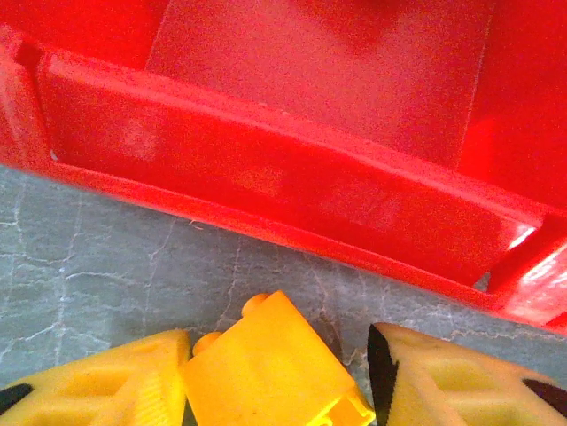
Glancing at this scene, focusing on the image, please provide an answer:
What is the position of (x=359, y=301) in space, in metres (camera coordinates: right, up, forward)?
(0.023, -0.025, 0.101)

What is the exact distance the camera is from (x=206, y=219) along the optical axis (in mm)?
70

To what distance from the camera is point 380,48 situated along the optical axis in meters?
0.108

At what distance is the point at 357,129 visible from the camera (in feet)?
0.341

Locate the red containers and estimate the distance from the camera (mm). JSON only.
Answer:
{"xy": [266, 191], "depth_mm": 66}

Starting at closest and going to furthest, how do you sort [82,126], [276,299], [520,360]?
[82,126], [276,299], [520,360]

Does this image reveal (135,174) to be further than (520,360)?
No

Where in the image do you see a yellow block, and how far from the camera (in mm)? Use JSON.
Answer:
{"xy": [266, 364], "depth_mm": 71}

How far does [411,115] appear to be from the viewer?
10.6 cm

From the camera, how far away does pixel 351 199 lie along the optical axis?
0.211ft

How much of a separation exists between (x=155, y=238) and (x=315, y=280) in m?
0.047

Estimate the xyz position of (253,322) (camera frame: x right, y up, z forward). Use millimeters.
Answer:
(-6, -24, 78)

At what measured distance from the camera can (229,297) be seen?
9.8cm

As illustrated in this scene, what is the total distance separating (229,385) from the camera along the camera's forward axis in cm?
6.9

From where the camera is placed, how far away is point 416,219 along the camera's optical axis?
6.5cm

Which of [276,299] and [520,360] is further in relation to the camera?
[520,360]

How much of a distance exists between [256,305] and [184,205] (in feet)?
0.101

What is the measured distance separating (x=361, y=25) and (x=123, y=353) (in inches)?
4.39

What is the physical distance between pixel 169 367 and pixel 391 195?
5.5 centimetres
